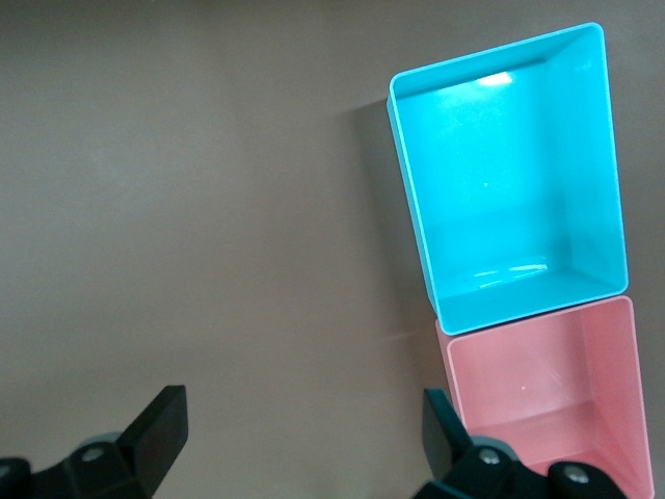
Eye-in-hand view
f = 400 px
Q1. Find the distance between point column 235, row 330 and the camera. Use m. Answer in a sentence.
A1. In this image, the depth of point column 235, row 330 is roughly 0.604 m.

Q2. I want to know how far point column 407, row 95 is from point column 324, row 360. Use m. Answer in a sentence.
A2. The direct distance between point column 407, row 95 and point column 324, row 360 works out to 0.401 m.

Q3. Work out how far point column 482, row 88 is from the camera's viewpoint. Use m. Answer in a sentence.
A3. The estimated depth of point column 482, row 88 from the camera is 0.539 m.

